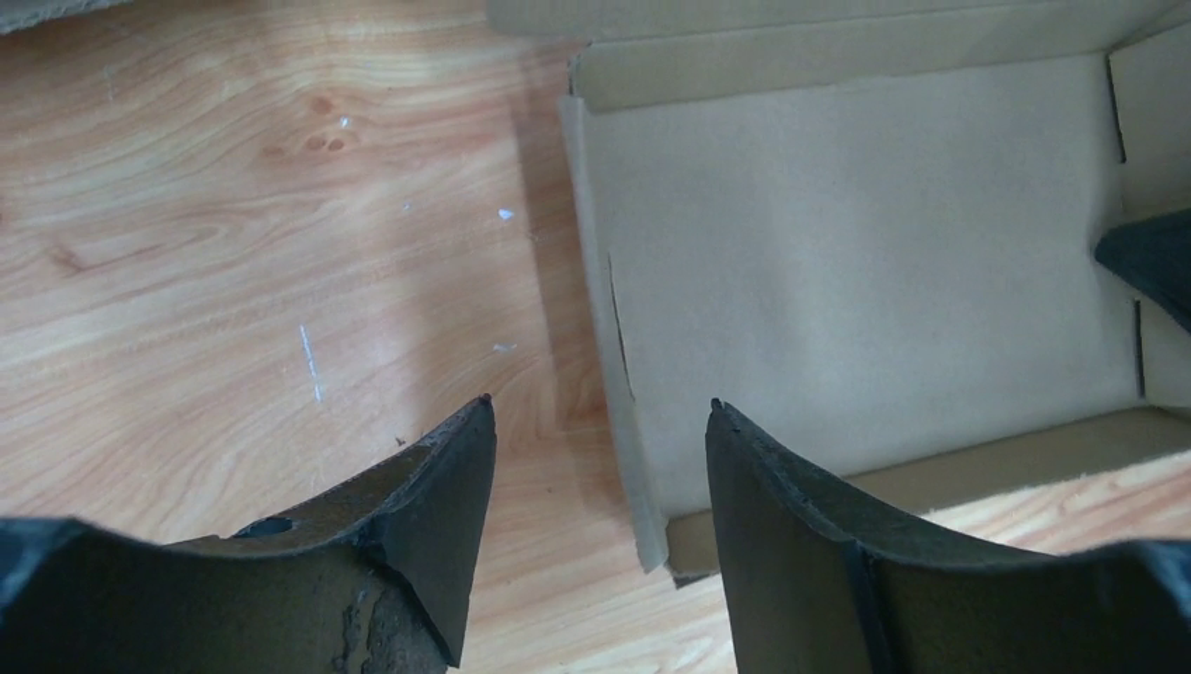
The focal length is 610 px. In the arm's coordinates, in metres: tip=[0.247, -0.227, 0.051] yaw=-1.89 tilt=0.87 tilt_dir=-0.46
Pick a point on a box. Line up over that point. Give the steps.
Box: at (861, 164)
Where the gripper would land: (578, 394)
Offset right in the image ≈ 0.093 m
Offset up in the image ≈ 0.077 m
Image right, in the arm's axes = (cos(yaw), sin(yaw)) = (cos(-1.89), sin(-1.89)) = (-0.314, -0.949)
Image up, in the arm's axes = (-sin(yaw), cos(yaw)) = (0.949, -0.314)
Move = offset right · image right + offset up · image up = 0.093 · (-0.314, -0.949) + 0.077 · (0.949, -0.314) = (0.044, -0.112) m
Target = tip + move = (0.247, -0.227) + (0.044, -0.112) = (0.291, -0.339) m
Length of the move = √(0.044² + (-0.112)²) = 0.120 m
Already lined up (within 0.02 m)? 0.120 ≥ 0.02, so no
